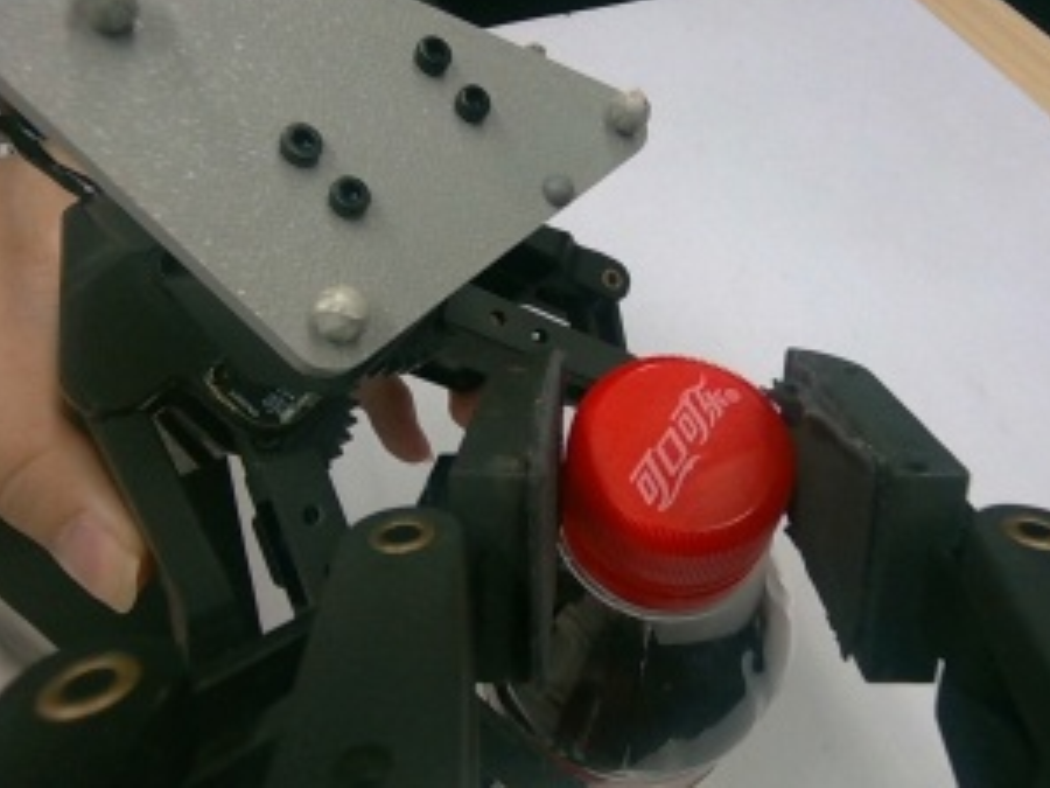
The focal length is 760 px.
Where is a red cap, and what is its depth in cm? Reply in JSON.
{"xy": [673, 478], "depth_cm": 8.7}
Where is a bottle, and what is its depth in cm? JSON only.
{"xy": [635, 684], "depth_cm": 12.8}
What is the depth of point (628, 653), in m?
0.127
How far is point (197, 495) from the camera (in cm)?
11.9
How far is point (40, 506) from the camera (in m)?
0.123
